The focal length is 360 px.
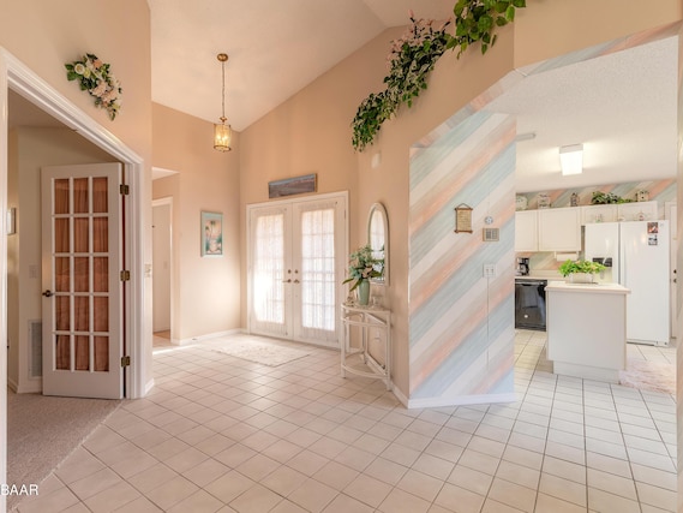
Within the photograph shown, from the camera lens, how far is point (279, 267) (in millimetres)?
5389

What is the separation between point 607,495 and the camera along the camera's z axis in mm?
1973

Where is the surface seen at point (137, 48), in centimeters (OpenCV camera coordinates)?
(-177, -179, 303)

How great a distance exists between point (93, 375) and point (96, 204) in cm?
152

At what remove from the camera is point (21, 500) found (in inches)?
71.0

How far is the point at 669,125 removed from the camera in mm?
3485

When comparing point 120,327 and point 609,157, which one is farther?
point 609,157

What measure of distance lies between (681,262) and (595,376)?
9.48 feet

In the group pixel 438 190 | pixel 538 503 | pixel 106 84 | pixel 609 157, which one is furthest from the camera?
pixel 609 157

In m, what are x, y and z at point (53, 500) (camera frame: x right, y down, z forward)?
(-1.51, 1.28, 1.82)

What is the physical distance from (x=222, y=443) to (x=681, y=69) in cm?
310

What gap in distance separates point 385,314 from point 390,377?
61cm

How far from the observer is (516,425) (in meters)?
2.74

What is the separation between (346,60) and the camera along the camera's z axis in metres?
4.57

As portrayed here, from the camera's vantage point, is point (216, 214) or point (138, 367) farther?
point (216, 214)

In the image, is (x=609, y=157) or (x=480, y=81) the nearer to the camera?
(x=480, y=81)

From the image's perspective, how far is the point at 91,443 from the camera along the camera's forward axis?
2371mm

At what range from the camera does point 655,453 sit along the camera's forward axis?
7.85 feet

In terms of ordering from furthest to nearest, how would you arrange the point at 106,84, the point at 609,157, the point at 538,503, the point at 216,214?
the point at 216,214, the point at 609,157, the point at 106,84, the point at 538,503

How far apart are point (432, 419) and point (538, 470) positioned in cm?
78

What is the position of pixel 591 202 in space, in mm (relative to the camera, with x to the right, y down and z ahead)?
(4115, -895, 6133)

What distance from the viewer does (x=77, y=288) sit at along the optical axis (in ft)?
10.3

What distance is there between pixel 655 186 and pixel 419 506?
6396 millimetres
